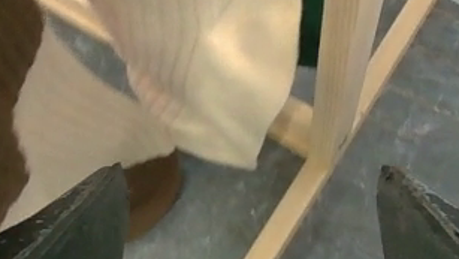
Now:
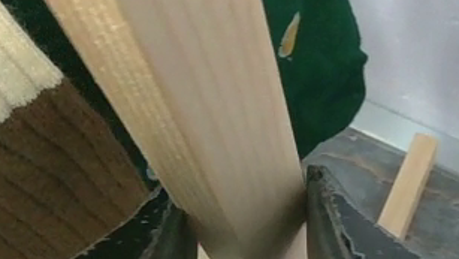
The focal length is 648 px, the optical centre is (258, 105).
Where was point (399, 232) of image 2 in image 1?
[407, 43]
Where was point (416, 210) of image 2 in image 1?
[422, 25]
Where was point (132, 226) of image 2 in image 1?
on the gripper
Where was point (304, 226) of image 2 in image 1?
moved
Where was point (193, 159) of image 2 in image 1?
moved
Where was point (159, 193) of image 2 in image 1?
on the gripper
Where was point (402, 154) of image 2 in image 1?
out of view
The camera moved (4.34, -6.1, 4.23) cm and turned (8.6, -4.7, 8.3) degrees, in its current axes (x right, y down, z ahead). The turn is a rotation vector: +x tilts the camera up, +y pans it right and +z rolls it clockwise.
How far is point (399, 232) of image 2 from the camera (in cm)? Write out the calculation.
Match in image 1: (407, 43)
Lens distortion: small
With the camera's turn undone = (407, 43) rotated by (-8.6, 4.7, -8.3) degrees = (459, 115)
Shift in y = 115 - 232 = -117 px
Pixels from centre = 115 - 105 = 10 px
Depth = (focal length * move down - pixels from centre * move ahead) / shift = (648 * (-6.1) - 10 * 4.23) / (-117) = (-3952.8 - 42.3) / (-117) = -3995.1 / (-117) = 34.1 cm
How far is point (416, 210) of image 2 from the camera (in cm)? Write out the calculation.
Match in image 1: (422, 25)
Lens distortion: small
With the camera's turn undone = (422, 25) rotated by (-8.6, 4.7, -8.3) degrees = (471, 95)
Shift in y = 95 - 210 = -115 px
Pixels from centre = 95 - 105 = -10 px
Depth = (focal length * move down - pixels from centre * move ahead) / shift = (648 * (-6.1) - (-10) * 4.23) / (-115) = (-3952.8 - (-42.3)) / (-115) = -3910.5 / (-115) = 34.0 cm
